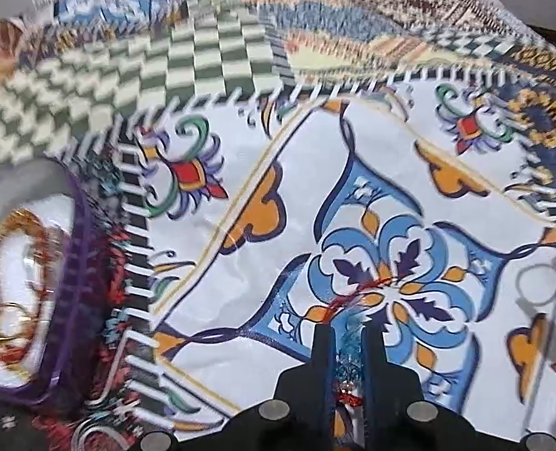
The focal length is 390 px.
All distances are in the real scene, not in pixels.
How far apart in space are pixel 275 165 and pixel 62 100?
0.142 m

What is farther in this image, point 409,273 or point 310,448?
point 409,273

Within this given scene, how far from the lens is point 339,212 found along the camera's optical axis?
15.6 cm

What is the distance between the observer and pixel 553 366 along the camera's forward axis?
0.118 metres

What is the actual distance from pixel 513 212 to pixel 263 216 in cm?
11.8

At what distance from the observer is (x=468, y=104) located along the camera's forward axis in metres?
0.182

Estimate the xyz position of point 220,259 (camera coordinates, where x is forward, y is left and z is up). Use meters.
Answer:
(0.151, 0.023, -0.013)

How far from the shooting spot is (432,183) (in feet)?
0.534

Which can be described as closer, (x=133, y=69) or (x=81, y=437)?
(x=81, y=437)

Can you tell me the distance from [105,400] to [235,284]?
6.7 centimetres

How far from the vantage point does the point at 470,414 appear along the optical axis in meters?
0.113

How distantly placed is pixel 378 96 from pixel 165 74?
0.110 meters

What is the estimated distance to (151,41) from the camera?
21.6 centimetres

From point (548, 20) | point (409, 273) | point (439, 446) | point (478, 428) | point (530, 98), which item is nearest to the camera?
point (439, 446)

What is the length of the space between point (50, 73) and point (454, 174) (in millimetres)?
259

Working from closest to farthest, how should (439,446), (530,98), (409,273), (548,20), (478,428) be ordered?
1. (439,446)
2. (478,428)
3. (409,273)
4. (530,98)
5. (548,20)

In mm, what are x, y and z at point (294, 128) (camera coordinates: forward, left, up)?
(162, -6, 42)

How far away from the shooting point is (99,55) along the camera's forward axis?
0.221m

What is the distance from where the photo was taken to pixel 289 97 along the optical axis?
176mm

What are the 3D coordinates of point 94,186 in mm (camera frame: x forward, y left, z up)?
(171, 89, 19)

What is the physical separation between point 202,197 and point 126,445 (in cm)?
10.1

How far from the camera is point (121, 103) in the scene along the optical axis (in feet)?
0.584

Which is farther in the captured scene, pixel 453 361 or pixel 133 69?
pixel 133 69
